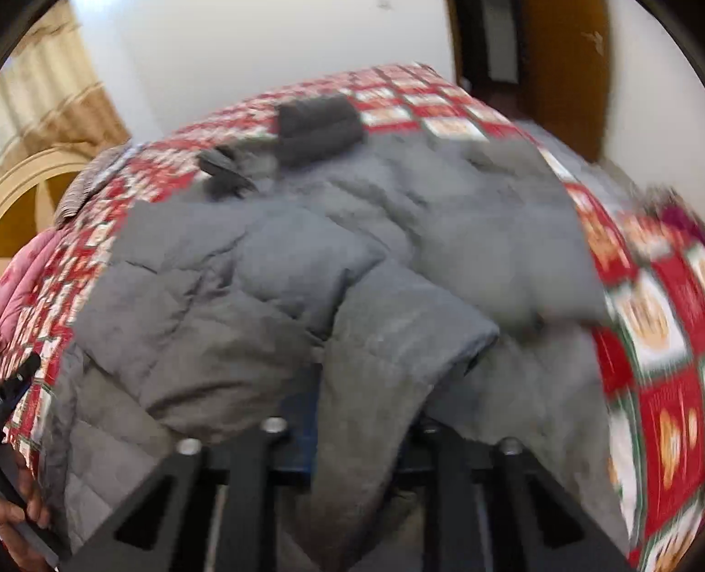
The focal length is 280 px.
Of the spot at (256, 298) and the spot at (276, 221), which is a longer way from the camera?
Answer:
the spot at (276, 221)
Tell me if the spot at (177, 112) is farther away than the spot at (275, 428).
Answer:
yes
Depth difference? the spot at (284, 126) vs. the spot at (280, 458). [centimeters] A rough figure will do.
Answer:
17 cm
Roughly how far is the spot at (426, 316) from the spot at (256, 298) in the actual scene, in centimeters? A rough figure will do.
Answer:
8 cm
